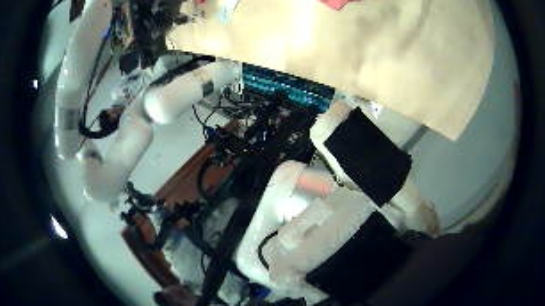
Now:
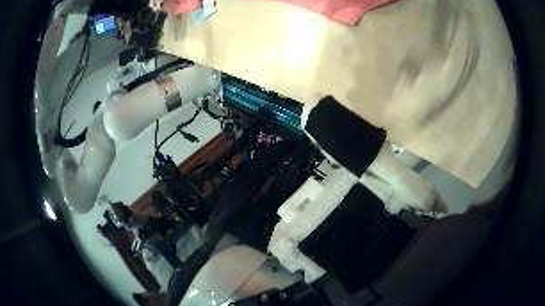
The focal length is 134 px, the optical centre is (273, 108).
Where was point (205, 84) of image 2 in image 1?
[231, 73]
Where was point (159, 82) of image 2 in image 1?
[195, 72]
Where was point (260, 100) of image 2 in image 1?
[275, 83]
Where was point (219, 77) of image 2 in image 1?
[240, 66]
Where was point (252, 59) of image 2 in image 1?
[274, 52]
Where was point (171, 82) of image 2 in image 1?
[205, 72]
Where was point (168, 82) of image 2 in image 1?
[202, 72]
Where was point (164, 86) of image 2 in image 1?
[200, 75]
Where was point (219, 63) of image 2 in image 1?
[246, 55]
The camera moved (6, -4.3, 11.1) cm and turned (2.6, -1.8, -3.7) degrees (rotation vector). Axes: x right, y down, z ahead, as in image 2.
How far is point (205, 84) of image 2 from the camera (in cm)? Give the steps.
Match in image 1: (231, 73)
Lens distortion: too large to triangulate
Estimated depth ≈ 35.2 cm
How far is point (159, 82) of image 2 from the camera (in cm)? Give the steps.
Match in image 1: (195, 72)
Lens distortion: too large to triangulate
Estimated depth ≈ 26.2 cm
